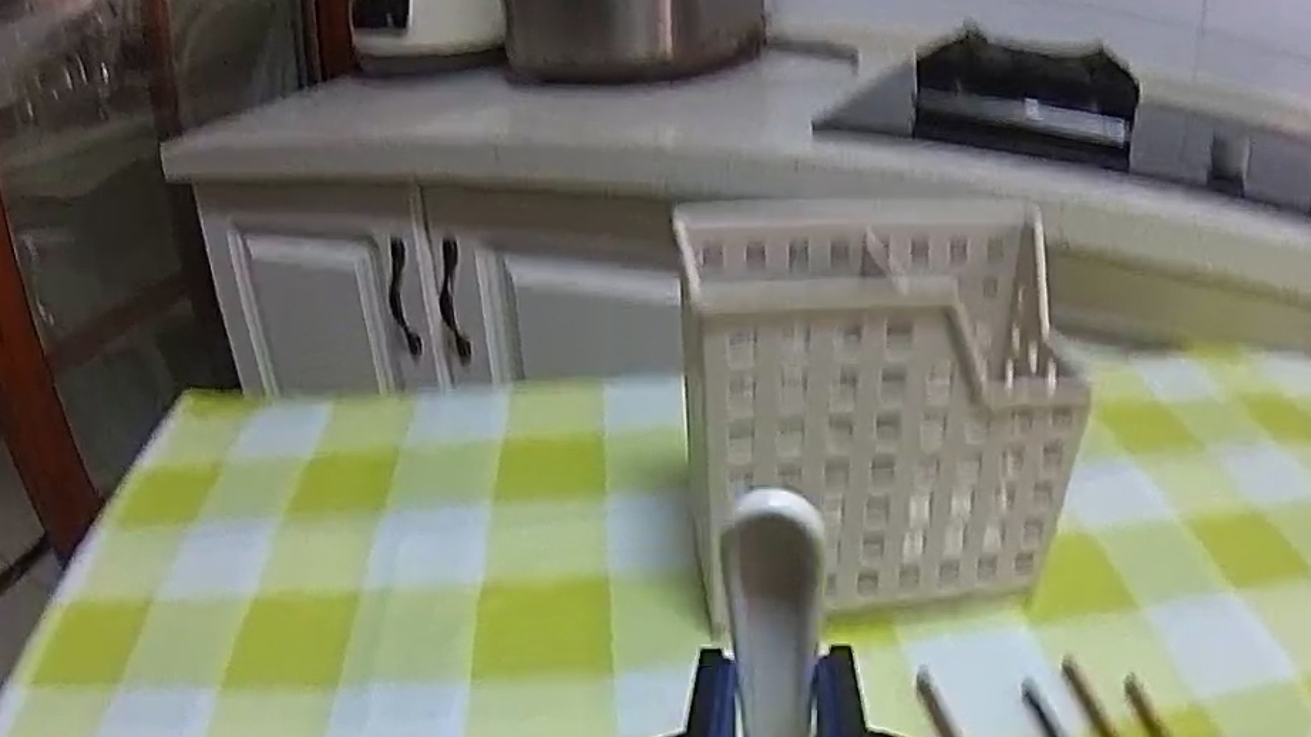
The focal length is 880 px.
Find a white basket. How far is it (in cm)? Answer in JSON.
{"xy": [870, 364], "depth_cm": 28.5}
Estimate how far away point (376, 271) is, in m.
0.827
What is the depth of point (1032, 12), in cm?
101.5
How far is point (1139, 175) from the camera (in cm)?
63.2
